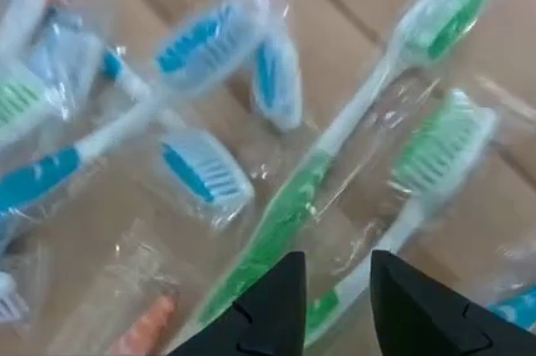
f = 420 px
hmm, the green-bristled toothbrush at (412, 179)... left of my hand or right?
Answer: For alignment with the green-bristled toothbrush at (412, 179), the direction of travel is right.
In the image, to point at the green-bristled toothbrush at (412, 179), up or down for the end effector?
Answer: To be aimed dead at the green-bristled toothbrush at (412, 179), I should move in my camera view up.
